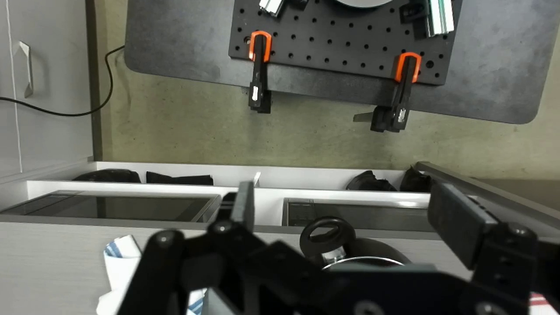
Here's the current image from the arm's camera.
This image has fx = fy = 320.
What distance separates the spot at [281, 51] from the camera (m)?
0.479 m
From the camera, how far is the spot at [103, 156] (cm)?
130.8 cm
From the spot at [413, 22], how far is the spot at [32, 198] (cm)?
101.0 cm
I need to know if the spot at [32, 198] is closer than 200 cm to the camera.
yes
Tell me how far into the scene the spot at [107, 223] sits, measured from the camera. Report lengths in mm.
609 mm
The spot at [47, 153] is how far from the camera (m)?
0.949 m
